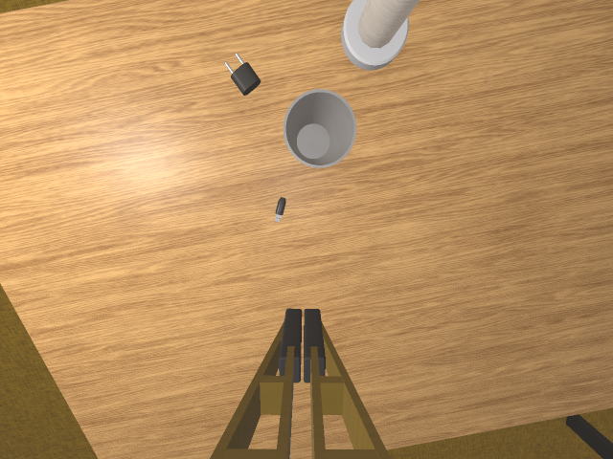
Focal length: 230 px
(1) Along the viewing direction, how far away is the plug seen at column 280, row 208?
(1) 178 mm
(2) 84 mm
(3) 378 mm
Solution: 3
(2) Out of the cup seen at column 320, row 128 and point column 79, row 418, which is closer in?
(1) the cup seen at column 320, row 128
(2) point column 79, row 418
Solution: 1
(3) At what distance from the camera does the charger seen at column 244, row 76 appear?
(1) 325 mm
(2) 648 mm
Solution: 1
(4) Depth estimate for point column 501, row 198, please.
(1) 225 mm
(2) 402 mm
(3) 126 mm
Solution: 2
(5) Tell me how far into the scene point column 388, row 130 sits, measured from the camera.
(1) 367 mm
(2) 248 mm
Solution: 1
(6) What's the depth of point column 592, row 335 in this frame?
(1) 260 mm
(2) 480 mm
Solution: 2
